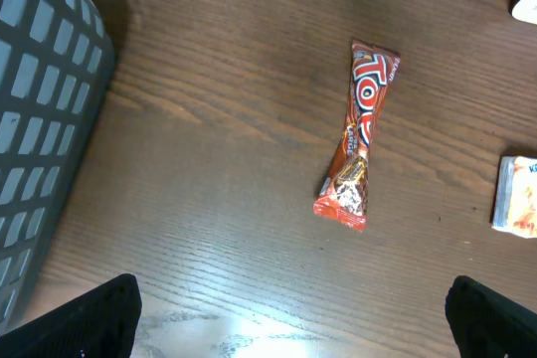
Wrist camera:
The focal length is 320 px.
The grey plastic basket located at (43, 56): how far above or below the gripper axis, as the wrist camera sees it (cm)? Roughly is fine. up 5
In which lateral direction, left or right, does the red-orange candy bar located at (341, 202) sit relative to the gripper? right
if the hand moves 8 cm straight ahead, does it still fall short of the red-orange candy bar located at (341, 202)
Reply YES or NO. YES
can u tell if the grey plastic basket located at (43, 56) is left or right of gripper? left
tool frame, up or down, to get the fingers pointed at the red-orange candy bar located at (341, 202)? down
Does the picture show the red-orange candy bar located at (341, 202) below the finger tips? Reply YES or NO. NO
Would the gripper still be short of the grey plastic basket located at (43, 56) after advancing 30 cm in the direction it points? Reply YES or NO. NO
